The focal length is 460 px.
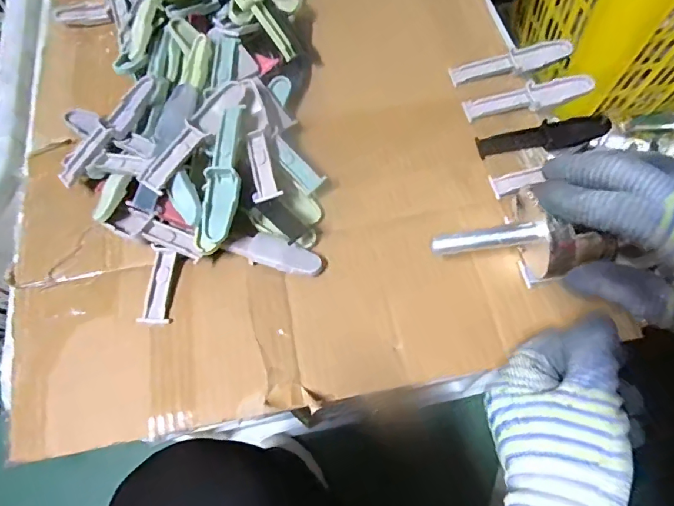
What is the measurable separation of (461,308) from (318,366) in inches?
4.16

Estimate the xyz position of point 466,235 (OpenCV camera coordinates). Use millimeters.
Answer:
(85, -11, 302)

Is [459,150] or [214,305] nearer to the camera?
[214,305]

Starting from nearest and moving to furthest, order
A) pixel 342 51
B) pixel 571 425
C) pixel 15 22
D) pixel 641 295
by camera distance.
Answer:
1. pixel 571 425
2. pixel 641 295
3. pixel 342 51
4. pixel 15 22

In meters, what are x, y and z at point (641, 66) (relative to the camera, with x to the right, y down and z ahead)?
(0.504, -0.308, 0.763)

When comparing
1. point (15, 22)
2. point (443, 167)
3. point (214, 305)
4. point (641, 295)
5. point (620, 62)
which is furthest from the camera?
point (620, 62)

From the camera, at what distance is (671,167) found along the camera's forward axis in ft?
0.83

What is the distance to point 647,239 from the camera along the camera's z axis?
23.3 centimetres

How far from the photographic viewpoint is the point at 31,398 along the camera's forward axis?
30.6 cm

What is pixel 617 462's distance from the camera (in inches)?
8.55

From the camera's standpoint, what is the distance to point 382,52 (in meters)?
0.43

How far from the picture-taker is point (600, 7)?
0.71 meters

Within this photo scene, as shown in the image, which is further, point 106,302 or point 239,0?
point 239,0

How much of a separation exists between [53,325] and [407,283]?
249 mm

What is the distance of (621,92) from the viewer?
0.82 metres

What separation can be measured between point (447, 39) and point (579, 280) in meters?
0.27

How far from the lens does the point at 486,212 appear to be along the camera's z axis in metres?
0.35

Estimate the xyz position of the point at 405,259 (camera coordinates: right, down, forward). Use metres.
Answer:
(0.050, 0.005, 0.334)

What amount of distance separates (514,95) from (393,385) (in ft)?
0.85

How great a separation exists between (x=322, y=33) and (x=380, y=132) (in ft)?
0.44

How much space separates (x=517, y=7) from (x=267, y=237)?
91.4 centimetres

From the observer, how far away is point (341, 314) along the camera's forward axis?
1.049 feet

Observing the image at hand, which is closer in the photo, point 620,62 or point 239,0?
point 239,0
